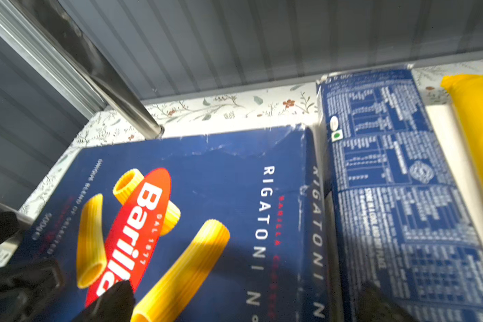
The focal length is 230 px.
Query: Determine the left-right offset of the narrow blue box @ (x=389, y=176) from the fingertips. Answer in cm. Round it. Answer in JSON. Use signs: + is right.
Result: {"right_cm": 9}
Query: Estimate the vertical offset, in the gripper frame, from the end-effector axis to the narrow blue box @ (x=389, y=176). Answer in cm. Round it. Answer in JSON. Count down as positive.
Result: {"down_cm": -2}
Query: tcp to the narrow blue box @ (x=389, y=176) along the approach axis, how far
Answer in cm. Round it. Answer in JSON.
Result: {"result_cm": 6}
